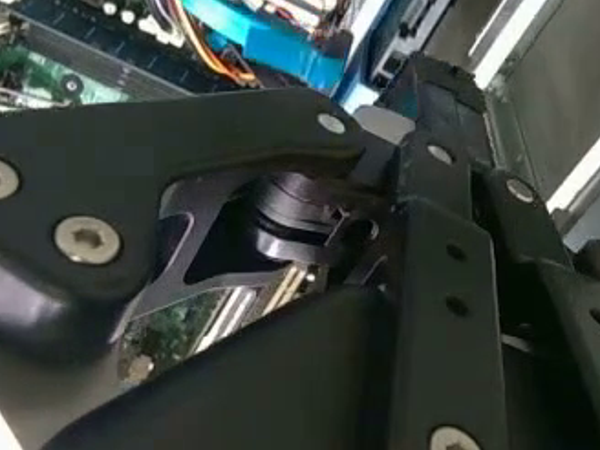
(1) The spot at (182,381): more than 1 inch from the lens or not? Write 1 for yes and 0 for no.
Solution: 1
(2) The spot at (509,310) — depth? Measure in inches. Round it. Leave out the unit.
Solution: 4
(3) Please determine how far apart the spot at (72,2) and the spot at (375,191) are. Measure in inches. Round it. Leave out the unit.
Solution: 11
(4) What's the camera depth reading for the spot at (72,2)? Measure in inches. Round it. Leave out the unit.
Solution: 14
(5) which one closer to camera, the spot at (456,445) or the spot at (589,282)?
Solution: spot at (456,445)
